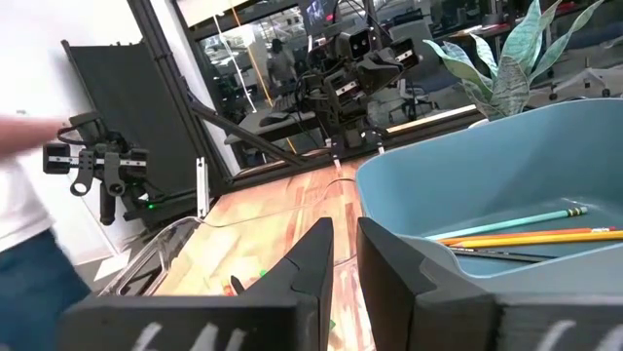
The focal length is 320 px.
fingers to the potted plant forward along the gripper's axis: 35.4 cm
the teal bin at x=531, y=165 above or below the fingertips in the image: above
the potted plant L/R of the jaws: right
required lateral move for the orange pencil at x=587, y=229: right
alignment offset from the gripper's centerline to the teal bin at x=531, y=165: right: 24.2 cm; down: 6.2 cm
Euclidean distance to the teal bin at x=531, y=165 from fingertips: 35.9 cm
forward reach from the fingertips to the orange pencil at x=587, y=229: 19.3 cm
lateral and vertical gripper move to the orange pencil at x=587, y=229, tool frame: right: 27.2 cm; down: 11.2 cm
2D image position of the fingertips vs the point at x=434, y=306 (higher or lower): higher
